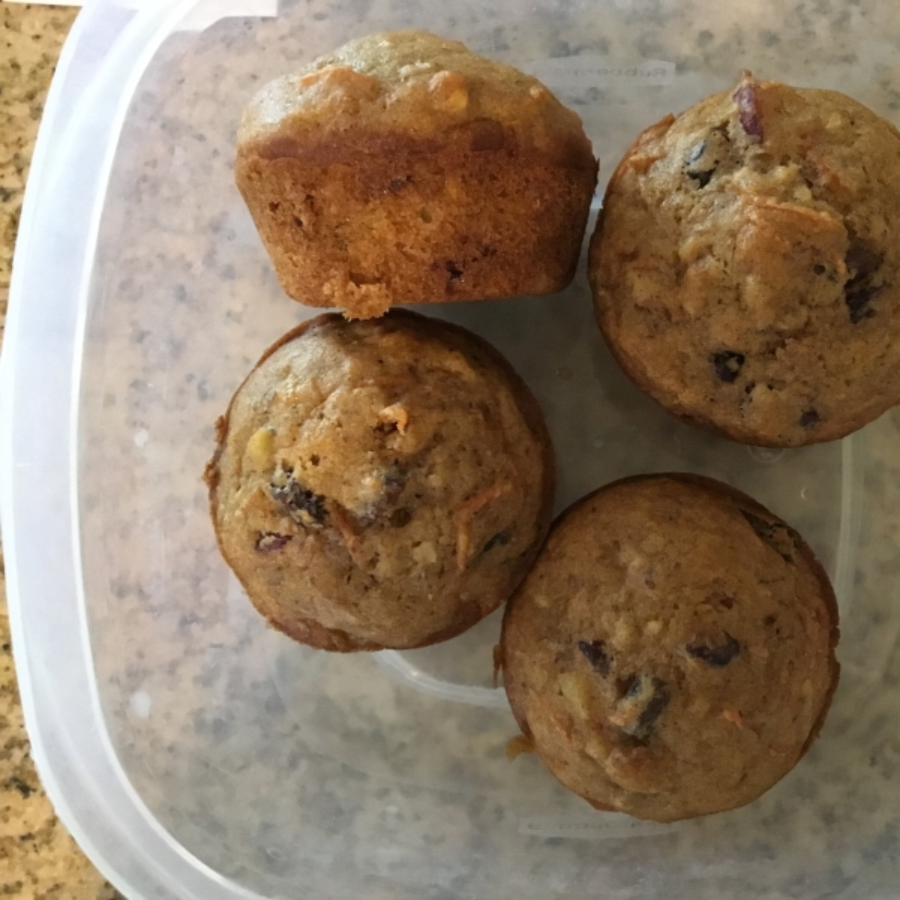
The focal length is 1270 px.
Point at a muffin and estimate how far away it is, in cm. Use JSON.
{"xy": [413, 176], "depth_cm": 24.7}
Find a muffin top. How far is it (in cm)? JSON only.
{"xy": [407, 105], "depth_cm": 24.2}
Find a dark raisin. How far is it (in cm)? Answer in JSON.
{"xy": [861, 279], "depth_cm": 24.8}
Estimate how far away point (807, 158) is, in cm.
25.0
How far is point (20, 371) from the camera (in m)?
0.303
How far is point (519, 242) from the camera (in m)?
0.260
